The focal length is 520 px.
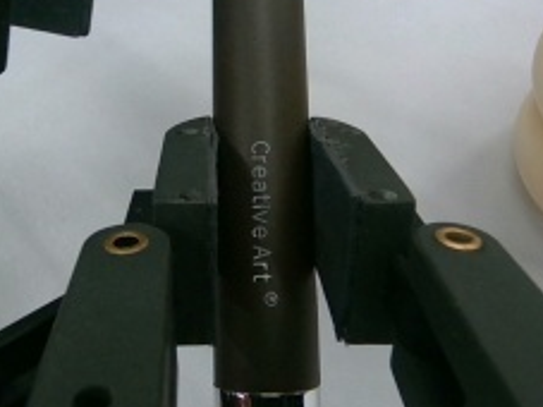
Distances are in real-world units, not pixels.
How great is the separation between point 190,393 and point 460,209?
122 mm

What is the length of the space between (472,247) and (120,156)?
0.685 ft

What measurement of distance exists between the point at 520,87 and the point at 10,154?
0.254 meters

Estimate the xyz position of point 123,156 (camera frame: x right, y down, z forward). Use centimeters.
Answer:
(-7.4, -2.3, 25.2)

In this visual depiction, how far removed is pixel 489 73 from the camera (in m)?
0.255

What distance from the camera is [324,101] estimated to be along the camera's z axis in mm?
258

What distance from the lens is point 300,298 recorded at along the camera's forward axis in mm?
88

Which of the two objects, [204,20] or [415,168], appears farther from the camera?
[204,20]

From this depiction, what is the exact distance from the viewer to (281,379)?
86 millimetres

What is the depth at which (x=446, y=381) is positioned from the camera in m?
0.066

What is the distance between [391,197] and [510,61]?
220 mm

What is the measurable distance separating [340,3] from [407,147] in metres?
0.124

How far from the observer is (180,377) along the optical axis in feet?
0.596

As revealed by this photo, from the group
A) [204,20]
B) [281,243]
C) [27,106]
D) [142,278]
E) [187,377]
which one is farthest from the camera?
[204,20]

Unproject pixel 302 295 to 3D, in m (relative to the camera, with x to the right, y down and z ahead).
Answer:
(0.005, 0.015, 0.089)

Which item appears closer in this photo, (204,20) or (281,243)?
(281,243)

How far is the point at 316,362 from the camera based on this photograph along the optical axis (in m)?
0.092

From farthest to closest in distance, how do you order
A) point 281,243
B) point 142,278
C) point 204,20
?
point 204,20, point 281,243, point 142,278

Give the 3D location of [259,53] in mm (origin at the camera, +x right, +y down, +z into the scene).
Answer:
(-2, -25, 86)

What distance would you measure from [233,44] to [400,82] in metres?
0.189

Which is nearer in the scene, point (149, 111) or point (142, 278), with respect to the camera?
point (142, 278)

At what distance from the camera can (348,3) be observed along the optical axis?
308 millimetres

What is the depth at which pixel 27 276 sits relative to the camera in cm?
21.5
